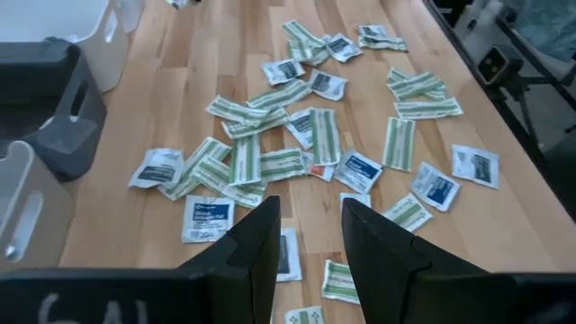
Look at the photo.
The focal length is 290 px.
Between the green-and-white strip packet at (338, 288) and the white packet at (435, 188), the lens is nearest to the green-and-white strip packet.
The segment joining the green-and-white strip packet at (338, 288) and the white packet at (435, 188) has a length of 165 millimetres.
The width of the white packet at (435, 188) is 47 millimetres.
